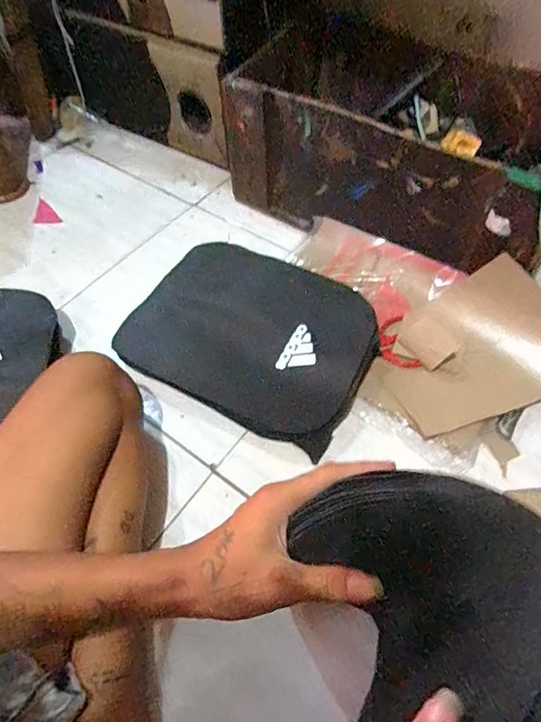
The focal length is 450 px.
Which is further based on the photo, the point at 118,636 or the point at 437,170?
the point at 437,170

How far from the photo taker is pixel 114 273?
32.71 inches

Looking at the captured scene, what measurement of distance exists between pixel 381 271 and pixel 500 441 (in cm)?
32.4

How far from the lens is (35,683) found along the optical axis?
395 mm

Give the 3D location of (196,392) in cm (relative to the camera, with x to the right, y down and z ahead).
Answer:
(-11.0, 4.5, 67.5)

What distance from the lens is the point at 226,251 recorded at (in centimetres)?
78.4

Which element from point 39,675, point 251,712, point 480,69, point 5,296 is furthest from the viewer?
point 480,69

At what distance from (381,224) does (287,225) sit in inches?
7.86

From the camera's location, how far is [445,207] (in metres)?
0.683

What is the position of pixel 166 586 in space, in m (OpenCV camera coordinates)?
(-0.068, 0.146, 0.302)

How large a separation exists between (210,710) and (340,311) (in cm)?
51.8

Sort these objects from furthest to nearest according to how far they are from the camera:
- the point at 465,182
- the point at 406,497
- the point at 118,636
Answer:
the point at 465,182 → the point at 118,636 → the point at 406,497

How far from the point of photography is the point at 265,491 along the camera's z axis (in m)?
0.321

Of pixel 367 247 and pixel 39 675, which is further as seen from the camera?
pixel 367 247

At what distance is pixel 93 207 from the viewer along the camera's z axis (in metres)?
0.947

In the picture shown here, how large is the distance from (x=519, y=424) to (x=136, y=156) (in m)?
0.949

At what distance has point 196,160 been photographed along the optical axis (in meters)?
1.012

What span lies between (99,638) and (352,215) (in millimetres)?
716

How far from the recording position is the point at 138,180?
0.997 meters

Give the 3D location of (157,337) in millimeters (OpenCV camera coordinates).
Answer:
(-172, -37, 695)

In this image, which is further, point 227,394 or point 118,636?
point 227,394

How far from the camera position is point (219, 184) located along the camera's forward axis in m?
0.980

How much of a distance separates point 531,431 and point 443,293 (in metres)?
0.237
